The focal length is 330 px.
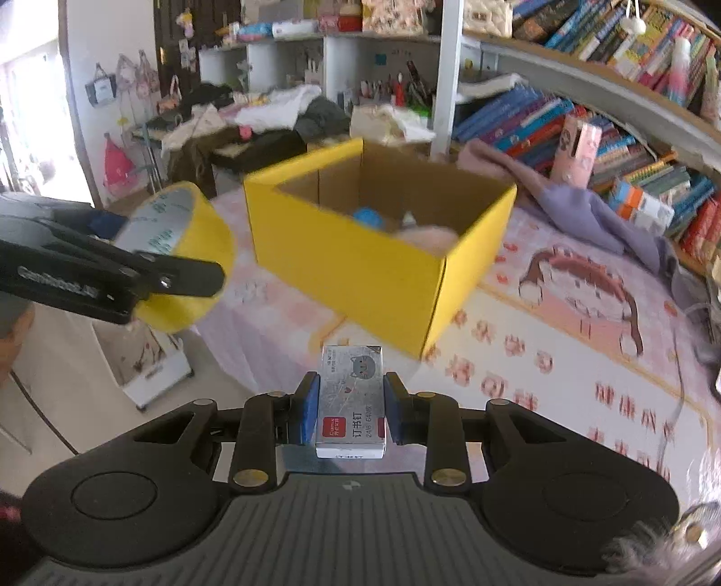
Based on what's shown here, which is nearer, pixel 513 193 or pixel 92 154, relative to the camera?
pixel 513 193

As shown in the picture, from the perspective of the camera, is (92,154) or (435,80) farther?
(92,154)

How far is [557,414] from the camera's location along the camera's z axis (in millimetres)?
261

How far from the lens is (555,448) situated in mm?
58

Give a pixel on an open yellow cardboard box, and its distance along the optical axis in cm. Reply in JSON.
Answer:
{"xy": [361, 266], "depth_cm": 28.8}

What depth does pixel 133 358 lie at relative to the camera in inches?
42.43

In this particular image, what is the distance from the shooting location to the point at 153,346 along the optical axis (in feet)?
3.670

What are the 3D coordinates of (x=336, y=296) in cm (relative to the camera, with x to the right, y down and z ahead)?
(-1.2, -0.4, 33.7)

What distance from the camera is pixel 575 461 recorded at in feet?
0.173

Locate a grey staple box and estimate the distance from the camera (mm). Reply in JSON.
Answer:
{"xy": [352, 401], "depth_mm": 123}

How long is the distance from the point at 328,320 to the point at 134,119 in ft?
8.421

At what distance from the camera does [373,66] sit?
3.072 feet

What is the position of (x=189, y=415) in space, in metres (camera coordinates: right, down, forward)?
(-0.043, 0.031, 0.079)

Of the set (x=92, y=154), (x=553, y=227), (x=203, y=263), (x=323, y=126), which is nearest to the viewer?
(x=203, y=263)

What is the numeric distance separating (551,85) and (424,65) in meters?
0.396

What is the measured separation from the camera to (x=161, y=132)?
957 millimetres

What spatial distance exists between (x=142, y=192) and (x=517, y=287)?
2714 millimetres

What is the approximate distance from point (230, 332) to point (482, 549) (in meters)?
0.383

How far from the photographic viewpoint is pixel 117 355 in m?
1.073
